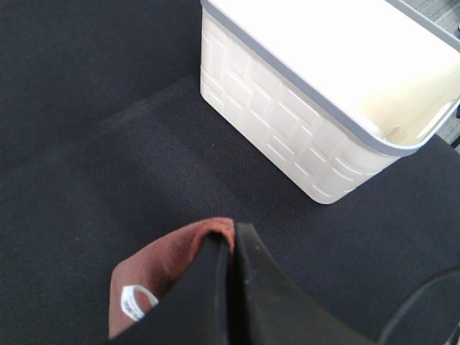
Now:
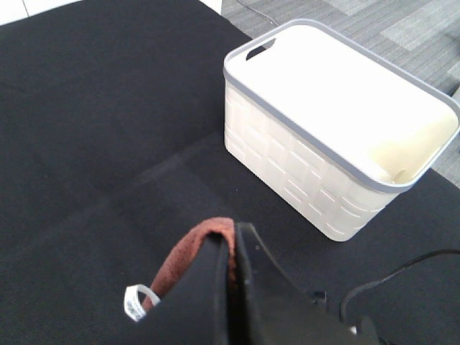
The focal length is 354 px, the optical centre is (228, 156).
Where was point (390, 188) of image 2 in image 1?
[394, 150]
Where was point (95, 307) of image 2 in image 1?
[45, 279]
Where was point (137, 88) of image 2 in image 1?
[96, 18]
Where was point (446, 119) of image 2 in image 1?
[458, 70]
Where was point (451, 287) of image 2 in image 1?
[438, 254]
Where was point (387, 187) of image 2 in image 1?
[391, 148]
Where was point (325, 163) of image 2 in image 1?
[319, 118]
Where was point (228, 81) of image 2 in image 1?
[206, 11]
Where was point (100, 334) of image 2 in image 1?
[50, 309]
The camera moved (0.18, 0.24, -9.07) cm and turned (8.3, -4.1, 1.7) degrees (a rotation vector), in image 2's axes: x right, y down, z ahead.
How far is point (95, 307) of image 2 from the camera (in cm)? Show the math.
Same point in image 1: (45, 279)
Lens distortion: small
With the camera's turn undone = (45, 279) rotated by (-8.3, 4.1, -1.7) degrees = (70, 340)
Disparity in y = 340 - 307 = 33 px
Pixels from centre = 340 - 156 = 184 px
Depth = (focal length · move down - pixels from centre · move ahead) / disparity = (354 · 0.24 - 184 · (-9.07)) / 33 = (84.96 - (-1668.88)) / 33 = 1753.84 / 33 = 53.1 cm
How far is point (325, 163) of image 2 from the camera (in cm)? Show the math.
Same point in image 1: (319, 118)
Lens distortion: small
With the camera's turn undone = (319, 118) rotated by (-8.3, 4.1, -1.7) degrees = (346, 166)
Disparity in x = 346 - 325 = 21 px
Pixels from centre = 346 - 228 = 118 px
Depth = (focal length · move right - pixels from centre · move ahead) / disparity = (354 · 0.18 - 118 · (-9.07)) / 21 = (63.72 - (-1070.26)) / 21 = 1133.98 / 21 = 54.0 cm
